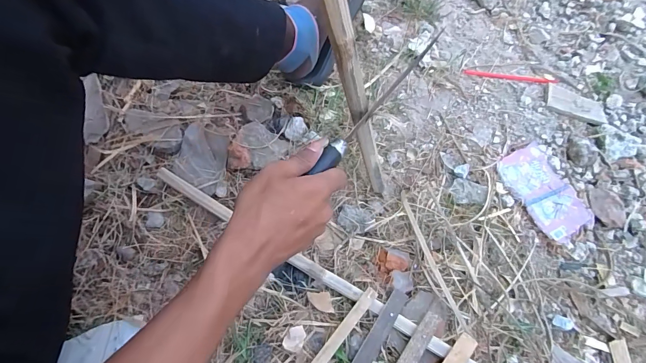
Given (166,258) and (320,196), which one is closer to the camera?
(320,196)

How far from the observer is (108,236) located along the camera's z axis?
1.572ft

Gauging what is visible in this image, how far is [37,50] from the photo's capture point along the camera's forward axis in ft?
0.800

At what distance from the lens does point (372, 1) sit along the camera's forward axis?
2.362 feet

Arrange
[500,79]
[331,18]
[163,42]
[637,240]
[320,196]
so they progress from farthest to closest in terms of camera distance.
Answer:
[500,79]
[637,240]
[163,42]
[320,196]
[331,18]

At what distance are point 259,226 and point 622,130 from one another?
2.340ft

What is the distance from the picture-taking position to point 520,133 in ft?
2.054

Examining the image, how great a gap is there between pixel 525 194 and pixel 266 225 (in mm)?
474

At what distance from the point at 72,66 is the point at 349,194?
14.44 inches

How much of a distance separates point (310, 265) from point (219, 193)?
0.186 m

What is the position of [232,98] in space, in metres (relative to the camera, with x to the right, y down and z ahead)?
(-0.158, -0.145, 0.598)

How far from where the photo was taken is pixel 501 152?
59.8cm

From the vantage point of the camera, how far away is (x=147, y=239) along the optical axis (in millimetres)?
492

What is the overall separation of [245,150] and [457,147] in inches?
14.19

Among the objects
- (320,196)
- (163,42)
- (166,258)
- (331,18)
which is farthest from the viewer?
(166,258)

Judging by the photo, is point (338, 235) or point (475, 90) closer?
point (338, 235)

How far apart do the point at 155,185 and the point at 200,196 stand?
0.261 feet

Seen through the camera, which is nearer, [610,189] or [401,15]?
[610,189]

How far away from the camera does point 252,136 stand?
537 millimetres

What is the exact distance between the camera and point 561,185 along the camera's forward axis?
1.908 feet

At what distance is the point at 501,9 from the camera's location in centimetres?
74.2

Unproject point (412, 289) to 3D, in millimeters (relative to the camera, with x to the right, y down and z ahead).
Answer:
(124, 151, 478)

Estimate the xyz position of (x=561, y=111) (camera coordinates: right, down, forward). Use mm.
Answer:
(448, -132, 645)
